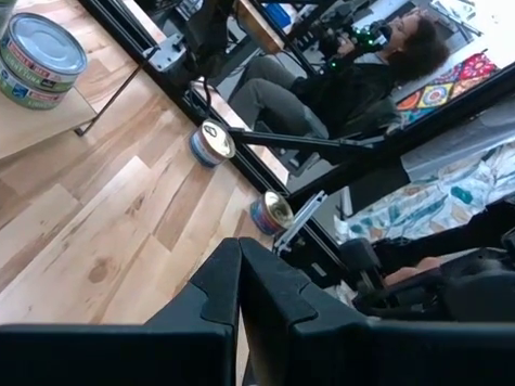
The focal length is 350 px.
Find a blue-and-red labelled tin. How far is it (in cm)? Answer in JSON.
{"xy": [270, 210], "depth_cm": 67.9}
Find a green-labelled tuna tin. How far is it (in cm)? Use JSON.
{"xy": [41, 51], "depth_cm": 36.8}
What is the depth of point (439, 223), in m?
2.401
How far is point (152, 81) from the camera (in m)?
0.689
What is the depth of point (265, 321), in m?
0.074
